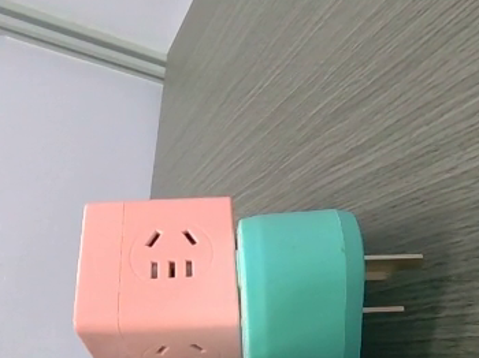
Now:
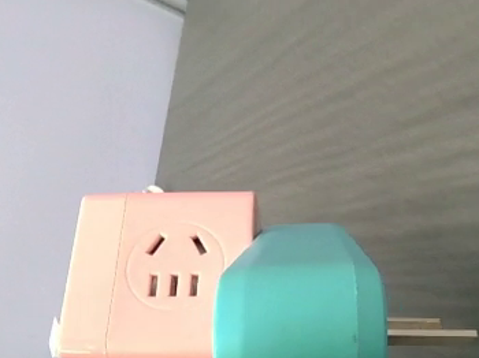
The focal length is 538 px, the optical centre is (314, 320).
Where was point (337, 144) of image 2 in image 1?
[261, 169]
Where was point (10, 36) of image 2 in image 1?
[9, 119]
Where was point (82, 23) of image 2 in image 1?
[73, 101]
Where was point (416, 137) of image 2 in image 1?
[310, 150]
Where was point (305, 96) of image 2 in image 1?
[240, 133]
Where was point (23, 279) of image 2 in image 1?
[31, 335]
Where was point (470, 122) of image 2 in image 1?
[343, 128]
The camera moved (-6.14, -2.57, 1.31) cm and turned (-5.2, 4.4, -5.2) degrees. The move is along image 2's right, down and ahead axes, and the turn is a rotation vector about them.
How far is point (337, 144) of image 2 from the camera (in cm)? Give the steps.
Same point in image 1: (261, 169)
Lens distortion: small
With the camera's turn undone = (261, 169) rotated by (5.2, -4.4, 5.2) degrees = (233, 107)
Parallax in x = 233 - 337 = -104 px
Pixels from centre = 233 - 314 = -81 px
Depth = (focal length * move right - pixels from centre * move ahead) / parallax = (538 * (-6.14) - (-81) * 1.31) / (-104) = (-3303.32 - (-106.11)) / (-104) = -3197.21 / (-104) = 30.7 cm
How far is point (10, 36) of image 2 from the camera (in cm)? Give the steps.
Same point in image 1: (9, 119)
Lens distortion: too large to triangulate
Estimated depth: about 58.2 cm
